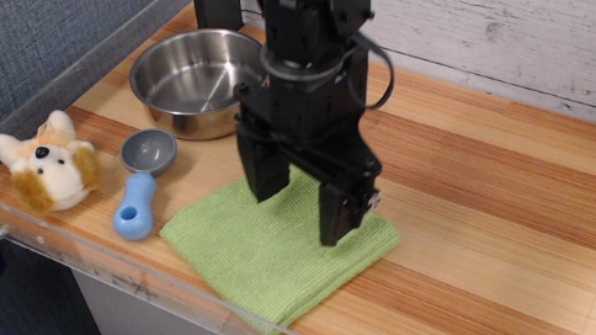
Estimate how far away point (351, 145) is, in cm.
38.1
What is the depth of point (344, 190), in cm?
37.8
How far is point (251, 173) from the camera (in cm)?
42.9
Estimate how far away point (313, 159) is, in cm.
40.0
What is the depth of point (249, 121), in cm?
41.6
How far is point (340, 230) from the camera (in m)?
0.401
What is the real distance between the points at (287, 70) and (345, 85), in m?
0.040
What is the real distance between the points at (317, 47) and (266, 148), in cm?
9.5
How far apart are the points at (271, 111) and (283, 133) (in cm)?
1.3
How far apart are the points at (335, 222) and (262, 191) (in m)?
0.067
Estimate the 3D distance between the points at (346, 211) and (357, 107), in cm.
5.6
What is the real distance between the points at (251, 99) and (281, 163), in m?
0.049
